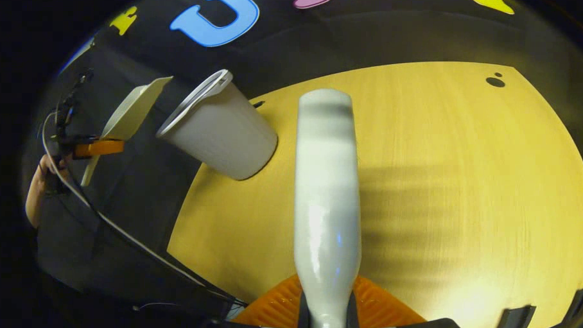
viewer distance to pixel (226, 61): 70.1 cm.
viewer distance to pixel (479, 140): 24.4 cm.
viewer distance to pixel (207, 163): 45.0 cm.
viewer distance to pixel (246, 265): 35.0 cm.
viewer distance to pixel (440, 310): 13.6 cm.
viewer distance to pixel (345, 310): 7.8 cm.
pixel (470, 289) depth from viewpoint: 13.0 cm.
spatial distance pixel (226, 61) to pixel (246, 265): 79.4 cm.
